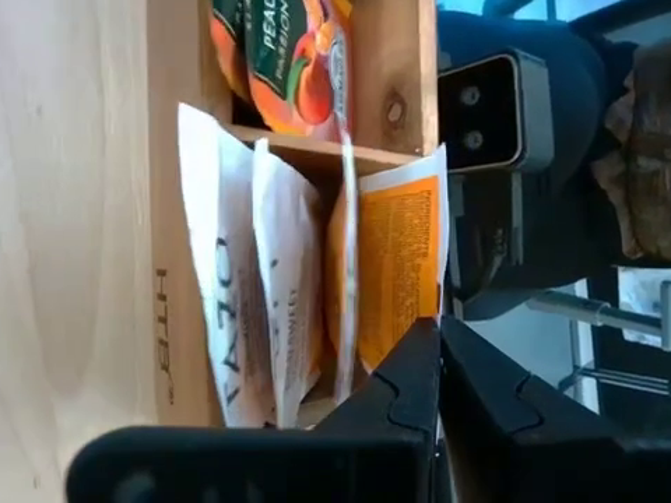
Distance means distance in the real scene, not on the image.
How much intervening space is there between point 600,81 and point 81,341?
624 millimetres

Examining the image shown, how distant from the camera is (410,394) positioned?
0.07m

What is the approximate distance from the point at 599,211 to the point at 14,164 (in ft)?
2.08

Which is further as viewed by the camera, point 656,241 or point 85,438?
point 656,241

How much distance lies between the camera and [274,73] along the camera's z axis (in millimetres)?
130

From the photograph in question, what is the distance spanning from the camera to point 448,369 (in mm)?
80

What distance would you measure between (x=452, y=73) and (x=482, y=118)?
2.5cm

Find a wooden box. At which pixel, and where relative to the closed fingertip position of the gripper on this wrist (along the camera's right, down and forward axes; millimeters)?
(168, 210), offset (-75, -34, 46)

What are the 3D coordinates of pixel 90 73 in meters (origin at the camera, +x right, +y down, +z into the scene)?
(-0.082, -0.060, 0.160)

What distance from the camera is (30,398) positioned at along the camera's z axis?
146 millimetres

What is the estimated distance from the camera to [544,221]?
59.4 centimetres

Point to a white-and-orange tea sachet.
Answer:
(397, 266)

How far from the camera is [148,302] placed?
167mm

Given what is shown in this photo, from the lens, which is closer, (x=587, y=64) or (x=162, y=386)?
(x=162, y=386)

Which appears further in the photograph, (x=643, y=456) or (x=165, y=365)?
(x=165, y=365)

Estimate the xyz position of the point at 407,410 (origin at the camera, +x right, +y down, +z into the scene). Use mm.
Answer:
(10, 22, 60)

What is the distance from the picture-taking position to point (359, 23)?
0.17m

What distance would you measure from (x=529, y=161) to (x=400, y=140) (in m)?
0.06

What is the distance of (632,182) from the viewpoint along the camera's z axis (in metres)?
0.51
